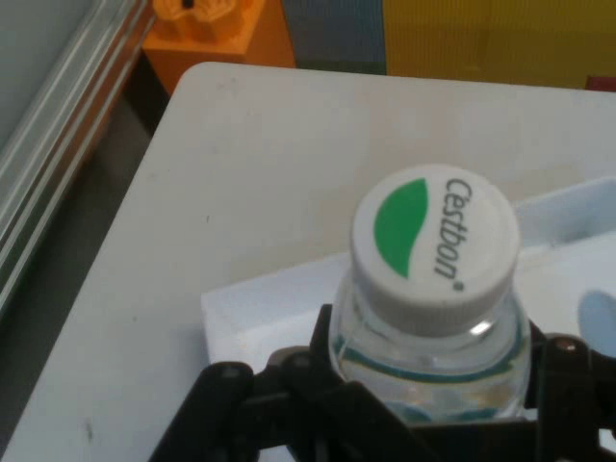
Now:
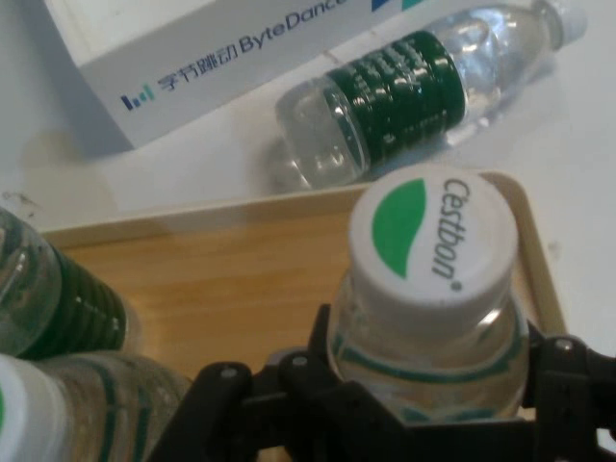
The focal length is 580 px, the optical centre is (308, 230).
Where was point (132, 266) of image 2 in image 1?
out of view
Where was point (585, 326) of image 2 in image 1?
out of view
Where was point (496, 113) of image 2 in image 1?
out of view
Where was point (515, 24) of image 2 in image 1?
out of view
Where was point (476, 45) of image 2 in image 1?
out of view
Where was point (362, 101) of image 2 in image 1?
out of view
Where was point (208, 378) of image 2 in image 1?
on the gripper
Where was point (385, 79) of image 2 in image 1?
out of view
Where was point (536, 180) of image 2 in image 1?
out of view
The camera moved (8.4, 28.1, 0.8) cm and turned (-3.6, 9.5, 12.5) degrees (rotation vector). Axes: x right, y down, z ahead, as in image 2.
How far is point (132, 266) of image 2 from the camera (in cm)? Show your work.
Match in image 1: out of view, so can't triangulate
Depth ≈ 34.0 cm
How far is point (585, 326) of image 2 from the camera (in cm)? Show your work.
Match in image 1: out of view, so can't triangulate
Depth ≈ 30.5 cm
